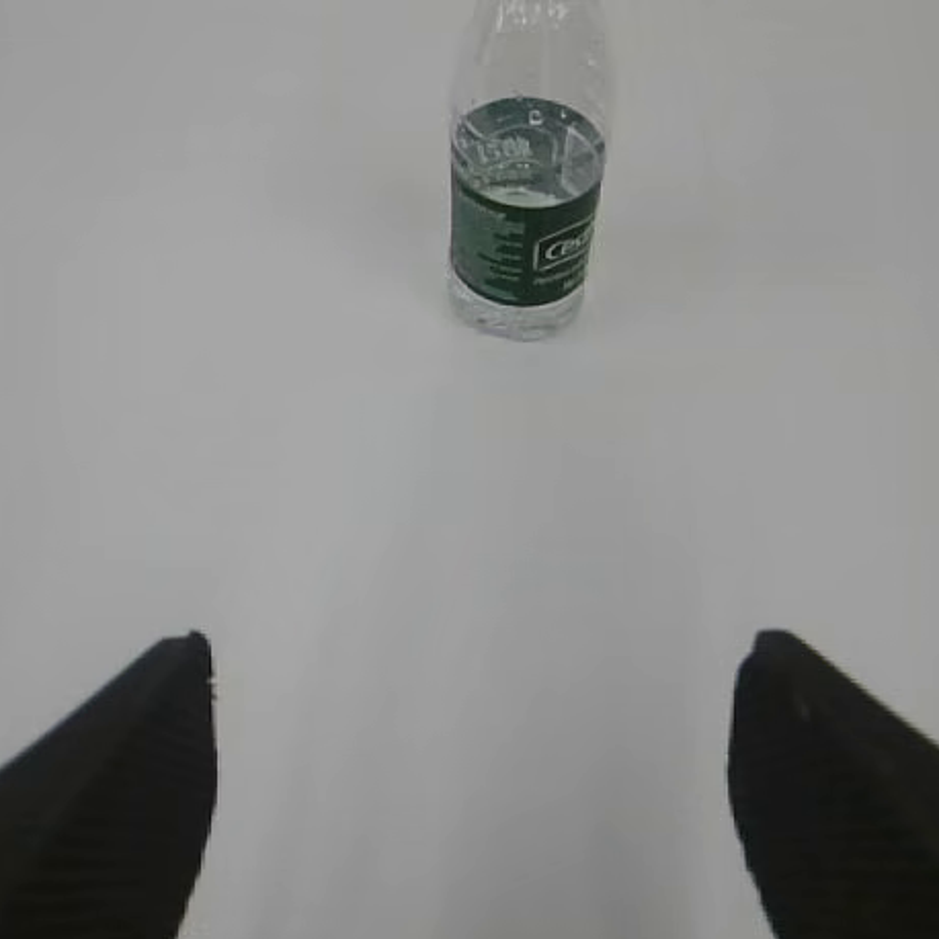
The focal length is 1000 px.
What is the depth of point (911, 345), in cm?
43.1
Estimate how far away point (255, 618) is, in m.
0.360
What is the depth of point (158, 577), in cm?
36.8
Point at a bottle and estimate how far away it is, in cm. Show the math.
Location: (525, 195)
Edges: (450, 170), (603, 170)
Size in the image = 603 - 450 = 153 px
Actual size ≈ 5.6 cm
Distance from the camera = focal length * actual size / size in the image = 1000 * 5.6 / 153 = 36.6 cm
